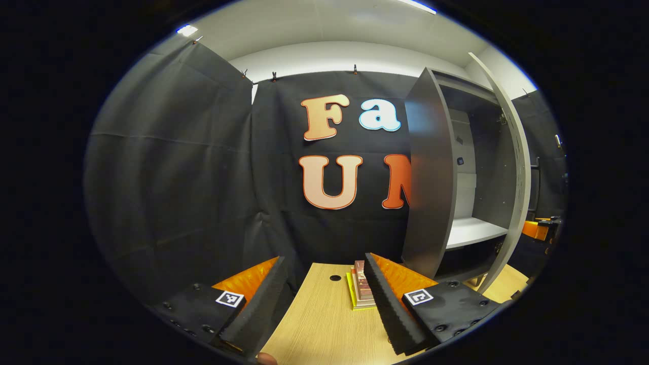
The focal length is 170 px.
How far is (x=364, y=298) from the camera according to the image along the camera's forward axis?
40.0cm

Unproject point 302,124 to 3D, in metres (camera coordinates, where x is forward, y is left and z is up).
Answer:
(0.855, 0.117, 0.386)

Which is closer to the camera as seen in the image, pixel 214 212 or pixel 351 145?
pixel 214 212

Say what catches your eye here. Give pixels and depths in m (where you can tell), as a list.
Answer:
- wooden table (324, 324)
- cabinet (428, 178): 0.471 m

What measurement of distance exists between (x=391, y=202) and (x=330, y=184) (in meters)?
0.331

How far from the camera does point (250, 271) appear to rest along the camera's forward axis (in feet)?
0.353

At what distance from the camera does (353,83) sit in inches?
32.64

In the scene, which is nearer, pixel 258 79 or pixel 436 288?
pixel 436 288

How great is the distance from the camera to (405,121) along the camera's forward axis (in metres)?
0.760

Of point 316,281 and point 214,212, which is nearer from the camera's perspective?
point 214,212

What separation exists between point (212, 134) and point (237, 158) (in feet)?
0.646

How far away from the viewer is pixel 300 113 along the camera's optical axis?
856mm

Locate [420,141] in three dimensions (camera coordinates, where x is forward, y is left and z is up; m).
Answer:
(0.512, -0.364, 0.185)

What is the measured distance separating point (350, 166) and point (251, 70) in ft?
3.608

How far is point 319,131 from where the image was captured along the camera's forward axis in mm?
839

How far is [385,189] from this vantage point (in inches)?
30.49

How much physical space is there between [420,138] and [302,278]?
1.164m

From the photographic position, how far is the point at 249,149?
31.35 inches
